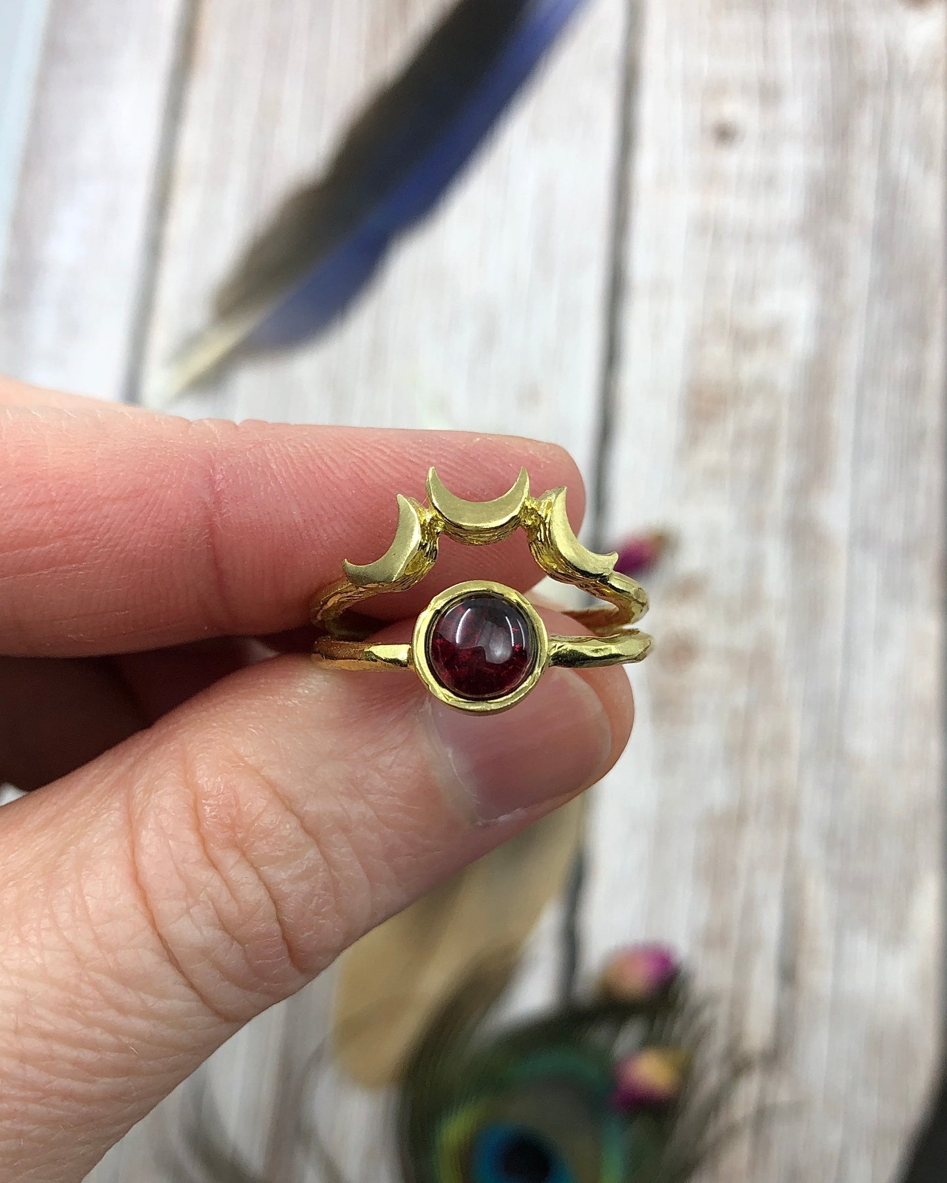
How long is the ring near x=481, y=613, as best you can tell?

20mm

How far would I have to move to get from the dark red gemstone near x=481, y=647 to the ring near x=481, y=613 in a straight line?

2mm

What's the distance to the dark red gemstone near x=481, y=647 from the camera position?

73mm

